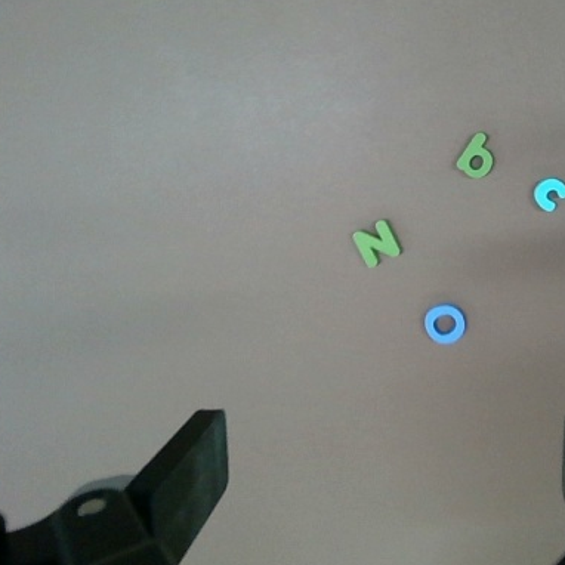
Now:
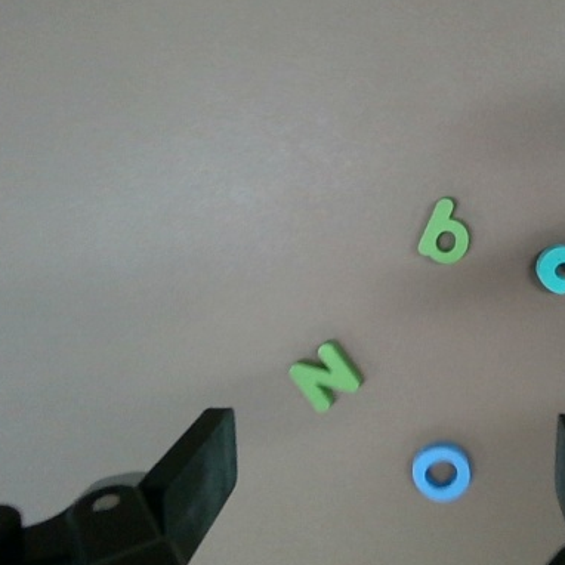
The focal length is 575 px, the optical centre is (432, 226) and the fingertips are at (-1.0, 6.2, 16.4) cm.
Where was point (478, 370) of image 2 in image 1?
[483, 255]
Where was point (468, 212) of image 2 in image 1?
[494, 144]
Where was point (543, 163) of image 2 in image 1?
[551, 120]
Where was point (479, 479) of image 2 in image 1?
[470, 333]
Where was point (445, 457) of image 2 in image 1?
[450, 313]
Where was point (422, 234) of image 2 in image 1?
[460, 155]
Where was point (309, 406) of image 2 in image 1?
[363, 262]
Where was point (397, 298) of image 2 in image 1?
[435, 196]
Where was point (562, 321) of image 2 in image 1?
[545, 230]
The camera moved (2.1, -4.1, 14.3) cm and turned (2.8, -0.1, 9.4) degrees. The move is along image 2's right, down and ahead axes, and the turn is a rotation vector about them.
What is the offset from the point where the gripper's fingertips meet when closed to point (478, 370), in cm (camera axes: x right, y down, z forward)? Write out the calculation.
Same point in image 1: (483, 255)
Lens distortion: small
Corrected for the turn = (483, 255) rotated by (-2.8, 0.1, -9.4) degrees = (491, 274)
Parallax in y = 274 - 370 = -96 px
Pixels from centre = 274 - 226 = 48 px
Depth = (focal length * move down - pixels from centre * move ahead) / parallax = (575 * (-4.1) - 48 * 14.3) / (-96) = (-2357.5 - 686.4) / (-96) = -3043.9 / (-96) = 31.7 cm
Right of the camera = (x - centre x) * depth / focal length = (478 - 432) * 31.7 / 575 = 2.5 cm
Down from the camera = (y - centre y) * depth / focal length = (370 - 226) * 31.7 / 575 = 7.9 cm
Offset = (right, down, depth) - fingertips = (2.5, 7.9, 31.7) - (-1.0, 6.2, 16.4) = (3.5, 1.7, 15.3) cm
Between the fingers? no
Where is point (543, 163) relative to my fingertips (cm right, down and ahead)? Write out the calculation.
Same point in image 1: (551, 120)
Lens distortion: small
Corrected for the turn = (551, 120) rotated by (-2.8, 0.1, -9.4) degrees = (535, 131)
Parallax in y = 131 - 163 = -32 px
Pixels from centre = 131 - 226 = -95 px
Depth = (focal length * move down - pixels from centre * move ahead) / parallax = (575 * (-4.1) - (-95) * 14.3) / (-32) = (-2357.5 - (-1358.5)) / (-32) = -999 / (-32) = 31.2 cm
Right of the camera = (x - centre x) * depth / focal length = (543 - 432) * 31.2 / 575 = 6.0 cm
Down from the camera = (y - centre y) * depth / focal length = (163 - 226) * 31.2 / 575 = -3.4 cm
Offset = (right, down, depth) - fingertips = (6.0, -3.4, 31.2) - (-1.0, 6.2, 16.4) = (7.0, -9.6, 14.8) cm
Between the fingers? no
